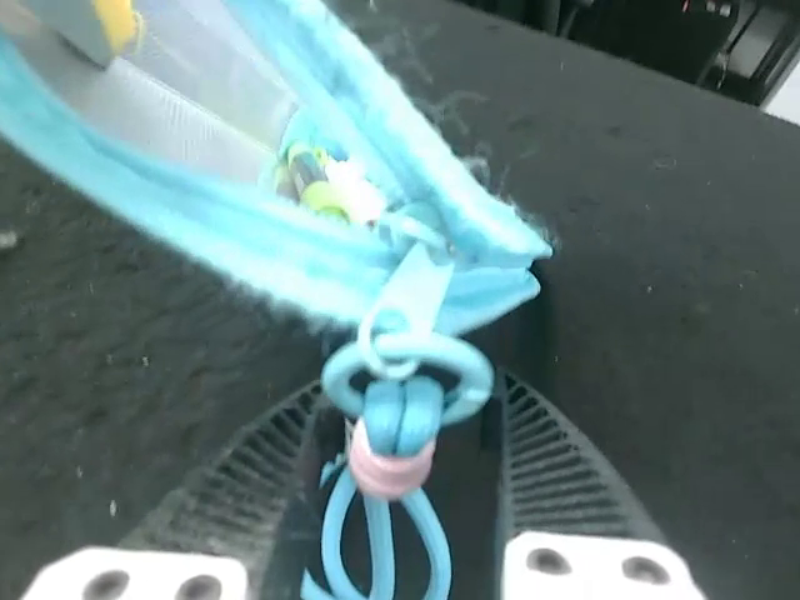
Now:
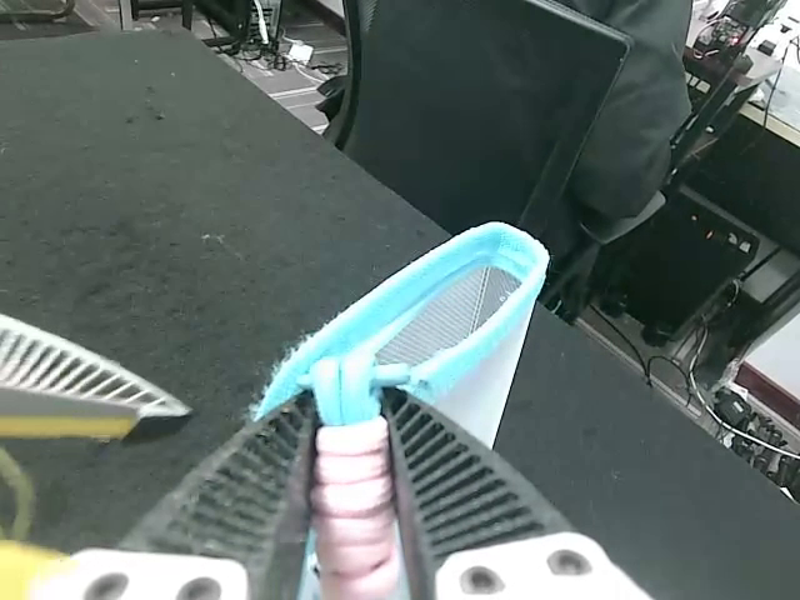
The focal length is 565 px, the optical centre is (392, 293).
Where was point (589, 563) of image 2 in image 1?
on the gripper
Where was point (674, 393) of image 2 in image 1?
hidden
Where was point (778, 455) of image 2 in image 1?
out of view
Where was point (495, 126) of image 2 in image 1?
out of view
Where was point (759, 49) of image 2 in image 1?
out of view
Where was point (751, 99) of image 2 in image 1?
out of view
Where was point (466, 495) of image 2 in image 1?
on the gripper
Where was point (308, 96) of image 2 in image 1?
out of view
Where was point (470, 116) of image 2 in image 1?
out of view
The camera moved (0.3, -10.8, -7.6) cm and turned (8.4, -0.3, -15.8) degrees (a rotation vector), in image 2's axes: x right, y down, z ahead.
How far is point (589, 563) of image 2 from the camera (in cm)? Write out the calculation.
Same point in image 1: it moves with the camera, so can't triangulate
Depth by eye ≈ 7.7 cm
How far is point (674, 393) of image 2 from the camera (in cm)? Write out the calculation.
Same point in image 1: hidden, so can't triangulate
Depth by eye ≈ 160.0 cm
